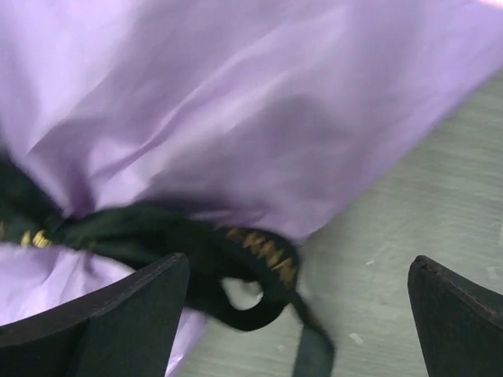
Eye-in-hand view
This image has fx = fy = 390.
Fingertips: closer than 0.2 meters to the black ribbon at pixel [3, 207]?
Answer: yes
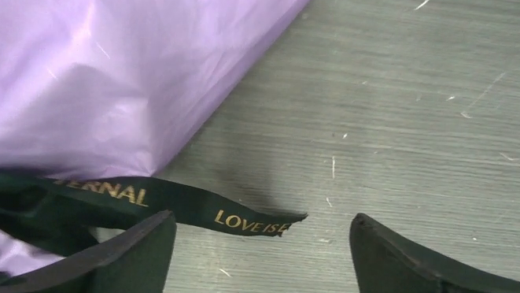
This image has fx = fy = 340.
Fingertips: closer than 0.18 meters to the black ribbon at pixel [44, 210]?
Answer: yes
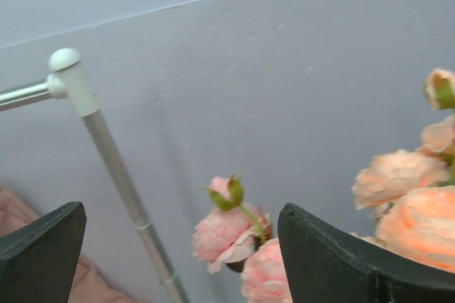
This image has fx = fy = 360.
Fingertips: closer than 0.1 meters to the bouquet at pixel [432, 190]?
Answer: no
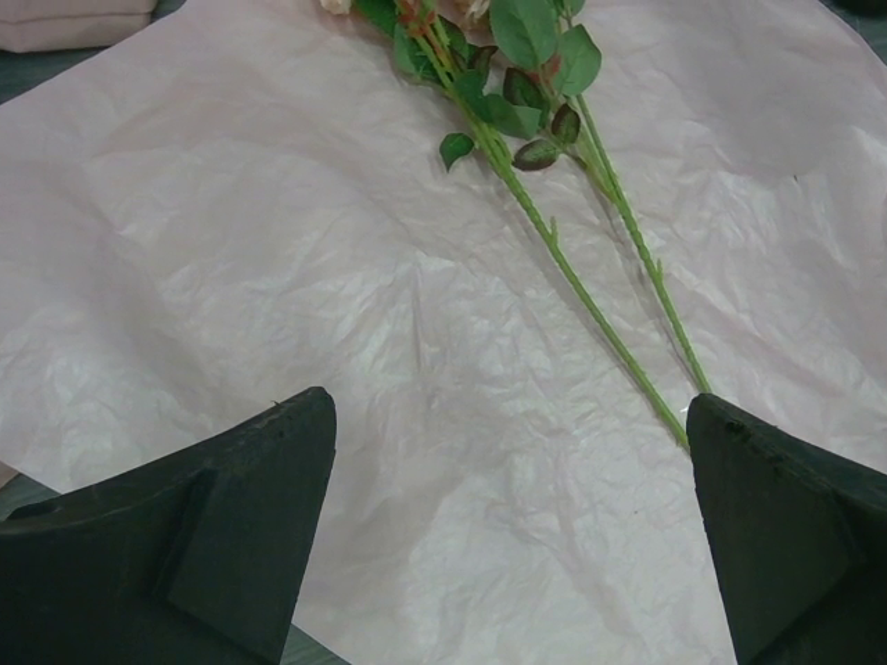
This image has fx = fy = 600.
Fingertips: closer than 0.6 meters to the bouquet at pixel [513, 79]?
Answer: yes
